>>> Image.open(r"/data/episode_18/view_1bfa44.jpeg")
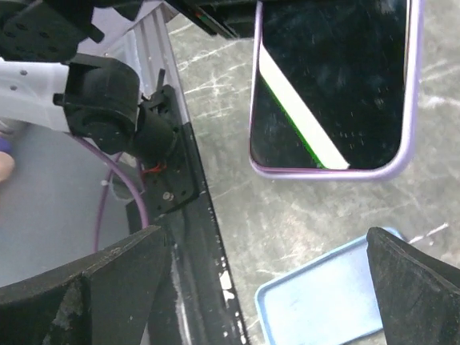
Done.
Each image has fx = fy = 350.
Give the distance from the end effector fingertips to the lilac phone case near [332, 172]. Roughly 3.9 cm.
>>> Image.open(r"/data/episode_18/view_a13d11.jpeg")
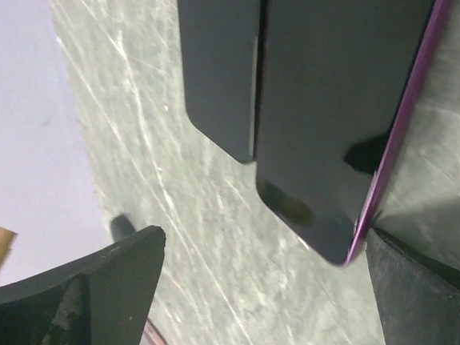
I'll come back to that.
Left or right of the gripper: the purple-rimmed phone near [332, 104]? Right.
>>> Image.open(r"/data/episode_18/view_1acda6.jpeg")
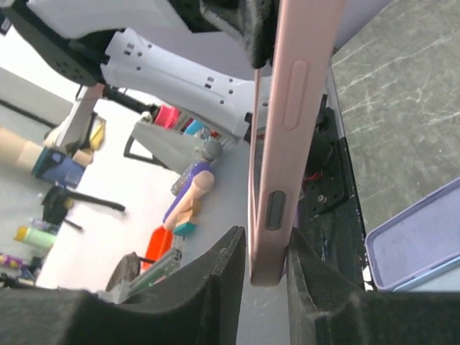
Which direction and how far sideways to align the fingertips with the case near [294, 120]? 1.0 cm right.
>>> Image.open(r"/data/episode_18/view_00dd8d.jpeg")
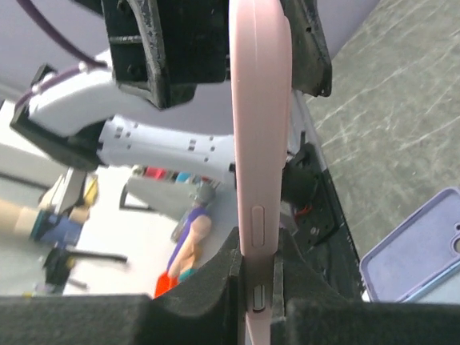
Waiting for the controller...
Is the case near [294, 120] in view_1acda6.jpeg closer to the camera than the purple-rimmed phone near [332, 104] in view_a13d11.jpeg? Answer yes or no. Yes.
